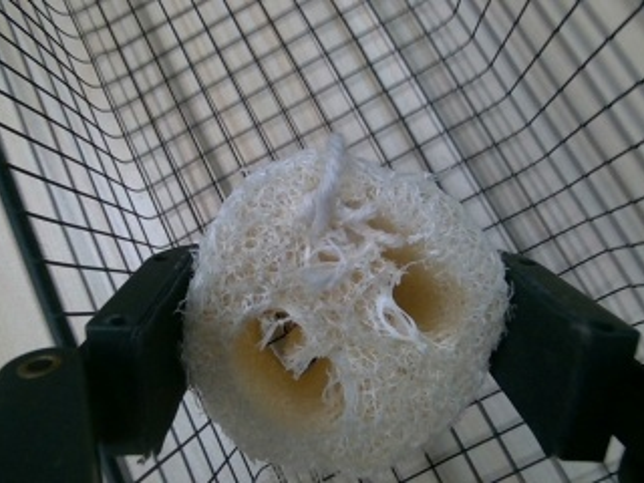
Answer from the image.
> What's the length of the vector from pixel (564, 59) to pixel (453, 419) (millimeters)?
Approximately 157 millimeters.
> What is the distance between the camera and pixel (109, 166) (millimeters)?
Estimated at 180 millimeters.
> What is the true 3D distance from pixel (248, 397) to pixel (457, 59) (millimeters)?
Around 159 millimeters, point to point.
